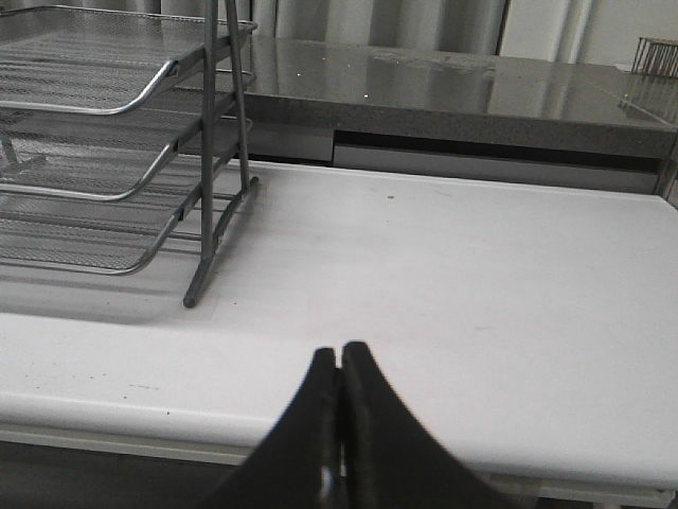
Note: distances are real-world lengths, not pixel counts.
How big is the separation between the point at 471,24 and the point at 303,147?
0.61m

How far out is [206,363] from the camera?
1.263 feet

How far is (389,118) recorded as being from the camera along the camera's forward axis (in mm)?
704

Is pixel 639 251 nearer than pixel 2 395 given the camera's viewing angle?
No

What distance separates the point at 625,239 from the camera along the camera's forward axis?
607mm

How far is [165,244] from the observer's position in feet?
1.77

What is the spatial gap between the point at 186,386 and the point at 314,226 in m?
0.27

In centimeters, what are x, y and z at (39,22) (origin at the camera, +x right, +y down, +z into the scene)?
(-33.5, -24.3, 57.7)

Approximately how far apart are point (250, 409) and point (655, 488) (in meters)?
0.26

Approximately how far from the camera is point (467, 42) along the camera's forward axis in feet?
3.74

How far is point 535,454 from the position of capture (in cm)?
33.2

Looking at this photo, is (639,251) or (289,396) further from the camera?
(639,251)

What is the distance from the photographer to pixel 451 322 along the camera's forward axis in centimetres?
44.5

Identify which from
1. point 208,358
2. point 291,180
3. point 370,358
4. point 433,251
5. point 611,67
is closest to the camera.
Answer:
point 370,358

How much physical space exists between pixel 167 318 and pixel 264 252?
136mm

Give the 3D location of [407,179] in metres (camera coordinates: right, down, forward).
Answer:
(0.092, -0.091, 0.743)

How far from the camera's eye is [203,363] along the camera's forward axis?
0.39 meters

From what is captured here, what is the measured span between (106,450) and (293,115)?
49.1cm

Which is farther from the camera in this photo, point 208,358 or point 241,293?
point 241,293

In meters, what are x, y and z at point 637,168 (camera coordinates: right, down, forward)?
(0.406, -0.104, 0.722)

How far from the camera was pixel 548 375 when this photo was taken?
393mm

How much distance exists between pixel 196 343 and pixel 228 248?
6.03 inches

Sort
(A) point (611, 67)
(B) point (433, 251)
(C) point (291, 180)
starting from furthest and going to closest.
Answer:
(A) point (611, 67) → (C) point (291, 180) → (B) point (433, 251)
